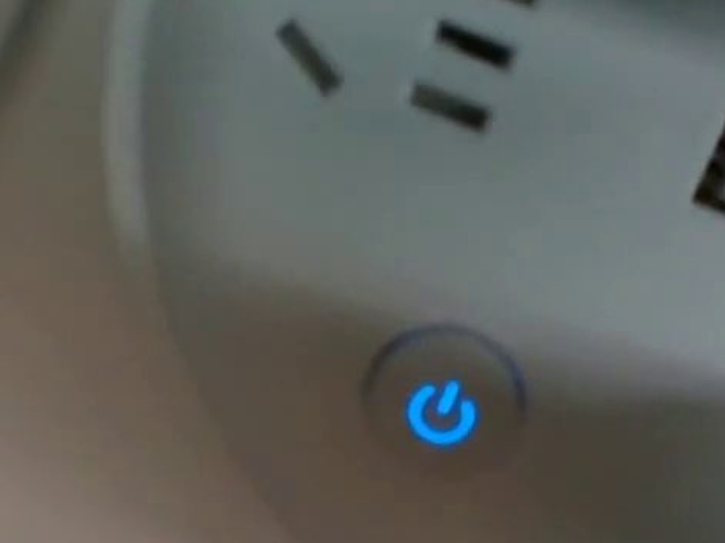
**Question:** Who's closer to the camera, the spot at pixel <128, 102> or the spot at pixel <71, 331>?
**Answer:** That would be the spot at pixel <128, 102>.

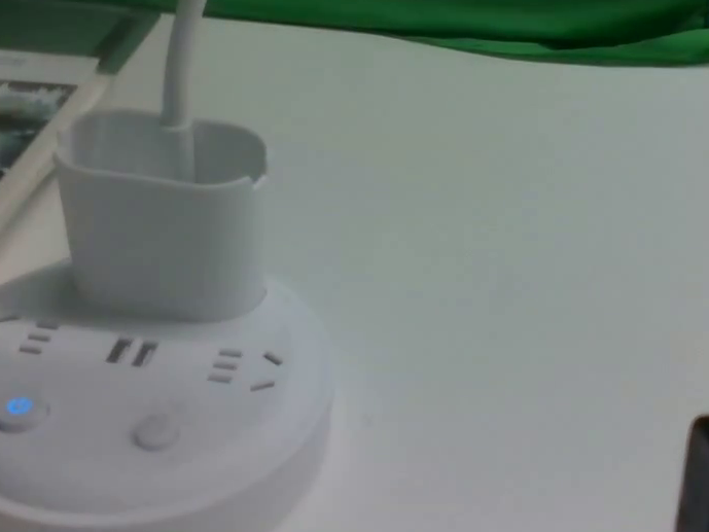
**Question:** Who's closer to the camera, the spot at pixel <345, 152> or the spot at pixel <431, 405>?
**Answer:** That would be the spot at pixel <431, 405>.

